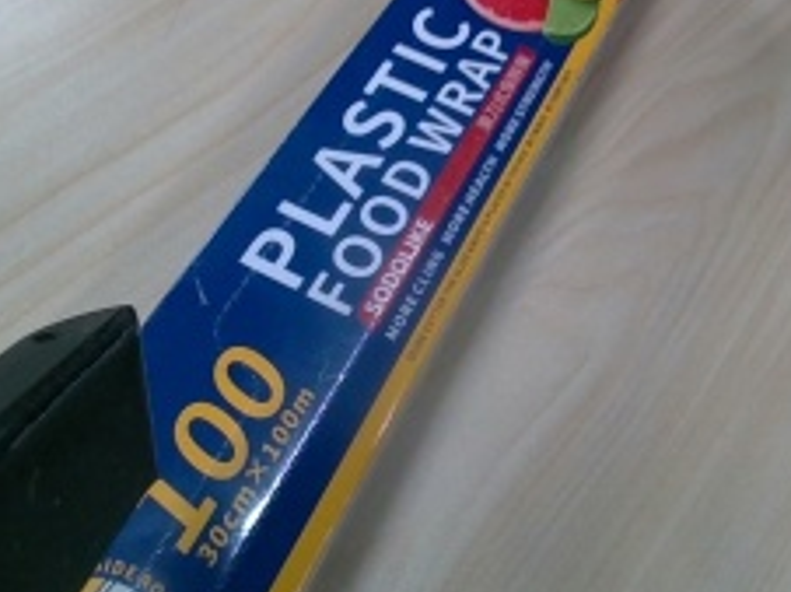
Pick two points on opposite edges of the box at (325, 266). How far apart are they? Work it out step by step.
Physical size ≈ 5.0 cm
Edges: (227, 214), (440, 329)
Size in pixels = √((440 - 227)² + (329 - 214)²) = 242 px
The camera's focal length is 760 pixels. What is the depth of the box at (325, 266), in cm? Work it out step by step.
Depth = focal length × physical size / size in pixels = 760 × 5.0 / 242 = 15.7 cm
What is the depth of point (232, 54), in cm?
23.6
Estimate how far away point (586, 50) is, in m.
0.19
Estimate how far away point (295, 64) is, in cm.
23.8
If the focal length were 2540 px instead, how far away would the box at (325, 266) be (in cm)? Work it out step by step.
Depth = focal length × physical size / size in pixels = 2540 × 5.0 / 242 = 52.5 cm
